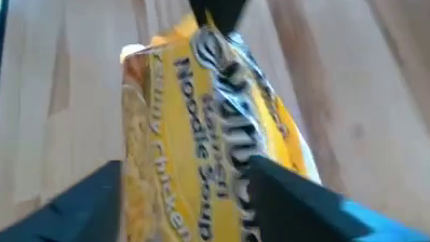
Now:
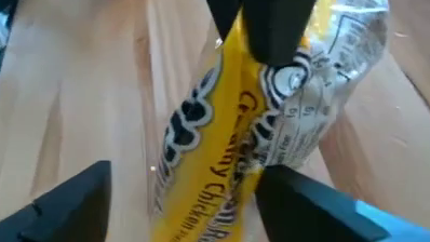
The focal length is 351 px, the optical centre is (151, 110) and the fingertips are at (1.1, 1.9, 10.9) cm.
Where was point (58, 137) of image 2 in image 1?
[67, 67]
